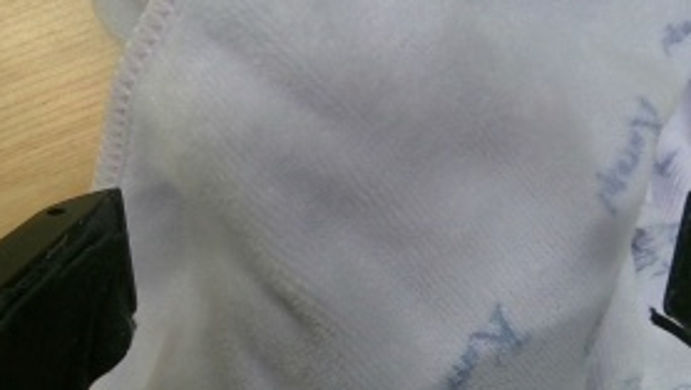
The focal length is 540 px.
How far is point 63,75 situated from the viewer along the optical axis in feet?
0.450

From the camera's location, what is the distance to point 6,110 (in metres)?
0.137

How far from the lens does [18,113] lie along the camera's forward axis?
137mm

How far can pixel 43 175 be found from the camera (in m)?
0.141

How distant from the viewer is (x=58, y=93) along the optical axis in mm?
138

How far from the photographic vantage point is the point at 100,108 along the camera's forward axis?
0.140 meters

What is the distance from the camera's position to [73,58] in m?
0.137

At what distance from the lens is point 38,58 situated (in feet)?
0.444
